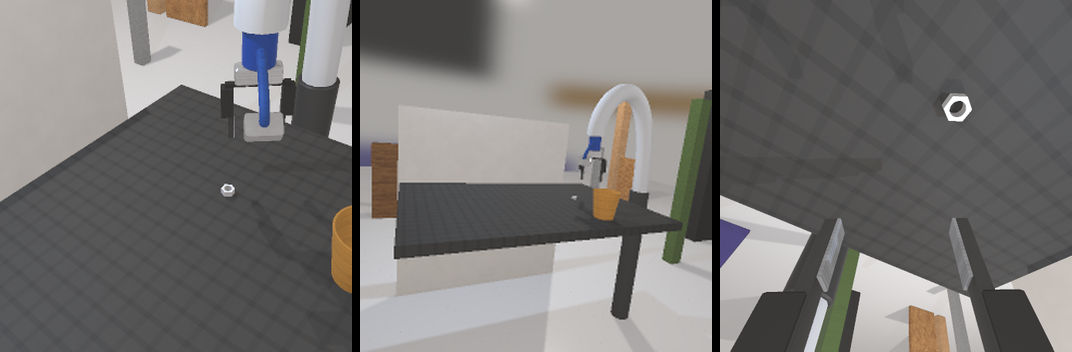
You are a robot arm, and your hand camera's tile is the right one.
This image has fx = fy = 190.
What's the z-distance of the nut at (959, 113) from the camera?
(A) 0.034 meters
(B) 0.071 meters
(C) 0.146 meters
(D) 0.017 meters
C
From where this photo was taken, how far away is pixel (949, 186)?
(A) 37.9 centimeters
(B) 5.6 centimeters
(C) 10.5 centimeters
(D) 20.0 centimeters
D
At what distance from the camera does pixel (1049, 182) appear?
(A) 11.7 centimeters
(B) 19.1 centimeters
B
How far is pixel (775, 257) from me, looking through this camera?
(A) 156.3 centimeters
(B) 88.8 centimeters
A
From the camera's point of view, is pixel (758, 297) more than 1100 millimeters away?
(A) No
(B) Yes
B
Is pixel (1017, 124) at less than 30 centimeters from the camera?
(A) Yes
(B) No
A
